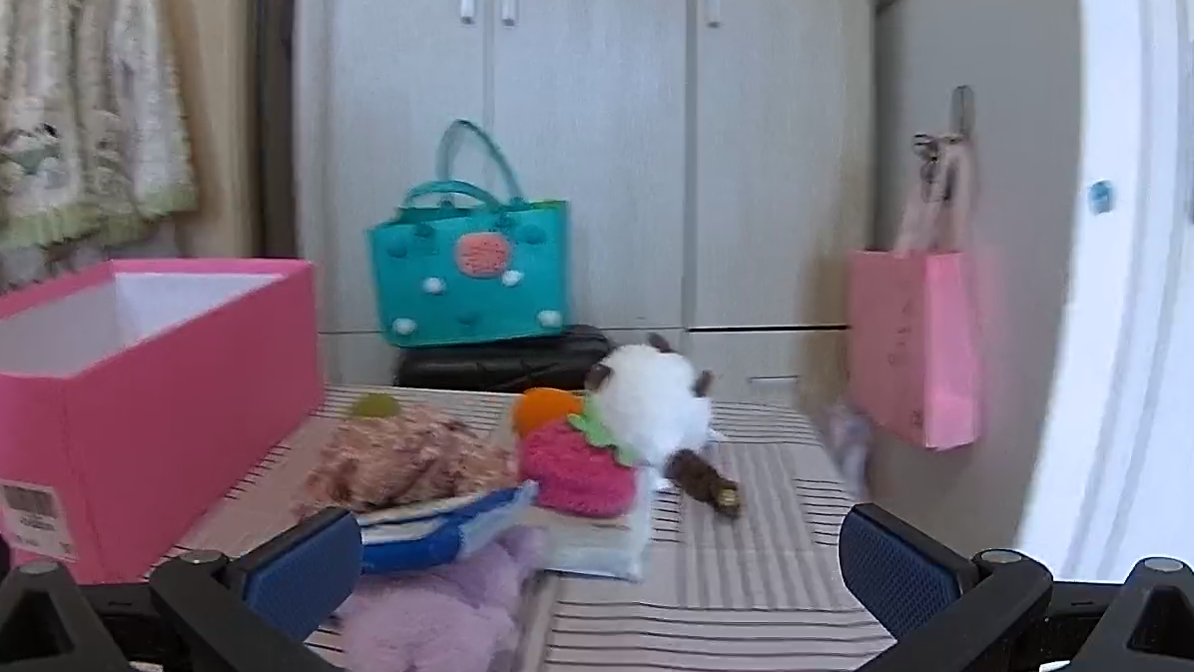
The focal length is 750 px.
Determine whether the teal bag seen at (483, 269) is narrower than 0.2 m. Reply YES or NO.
NO
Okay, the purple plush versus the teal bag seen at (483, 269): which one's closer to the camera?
the purple plush
